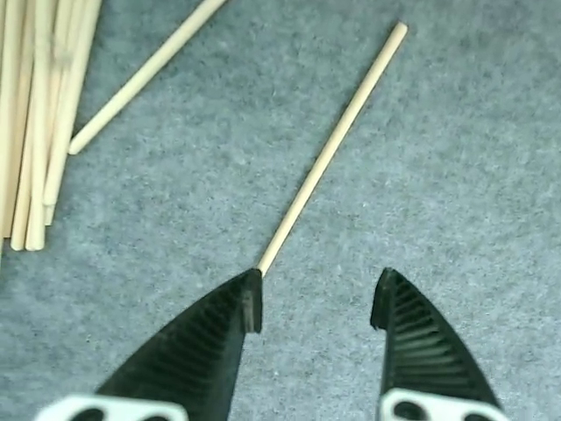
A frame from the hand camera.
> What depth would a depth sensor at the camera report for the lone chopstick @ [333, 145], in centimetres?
19.3 cm
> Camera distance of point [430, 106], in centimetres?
19.3 cm
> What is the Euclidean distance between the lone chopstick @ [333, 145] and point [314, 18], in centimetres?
5.7 cm
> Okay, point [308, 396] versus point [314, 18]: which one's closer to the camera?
Point [314, 18]
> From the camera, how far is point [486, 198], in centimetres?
20.8 cm
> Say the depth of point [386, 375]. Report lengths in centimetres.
8.3 cm
